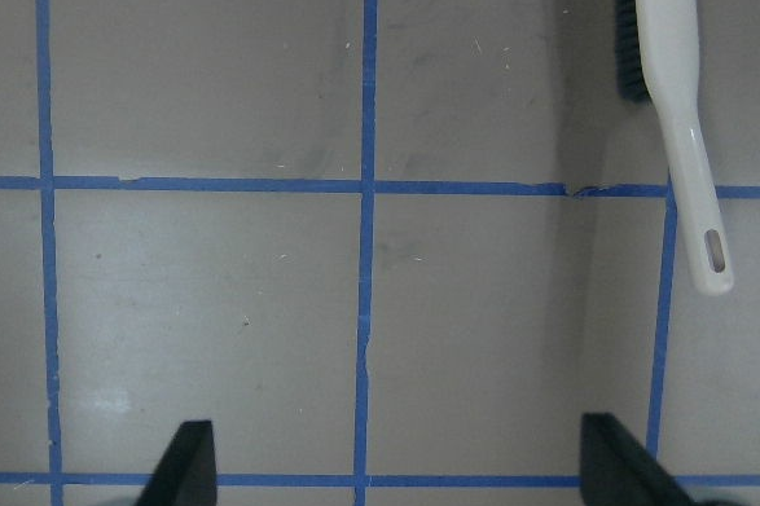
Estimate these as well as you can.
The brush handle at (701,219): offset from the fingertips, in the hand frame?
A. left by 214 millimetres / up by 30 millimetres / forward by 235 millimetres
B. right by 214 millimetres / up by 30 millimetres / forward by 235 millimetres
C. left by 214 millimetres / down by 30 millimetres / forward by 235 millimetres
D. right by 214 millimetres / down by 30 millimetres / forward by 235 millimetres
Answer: B.
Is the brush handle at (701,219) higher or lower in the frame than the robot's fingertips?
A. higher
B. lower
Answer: A.
